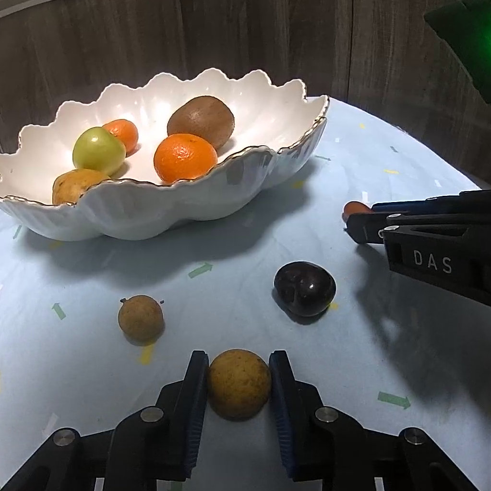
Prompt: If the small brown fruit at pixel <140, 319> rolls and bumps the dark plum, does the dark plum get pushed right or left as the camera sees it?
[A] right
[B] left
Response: A

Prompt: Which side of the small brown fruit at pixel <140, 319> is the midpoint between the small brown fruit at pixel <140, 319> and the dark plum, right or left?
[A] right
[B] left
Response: A

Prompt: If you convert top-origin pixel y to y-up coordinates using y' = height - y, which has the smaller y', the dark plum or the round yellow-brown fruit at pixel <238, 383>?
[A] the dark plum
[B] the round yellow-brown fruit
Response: B

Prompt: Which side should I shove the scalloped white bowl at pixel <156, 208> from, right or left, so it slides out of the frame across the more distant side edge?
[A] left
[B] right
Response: A

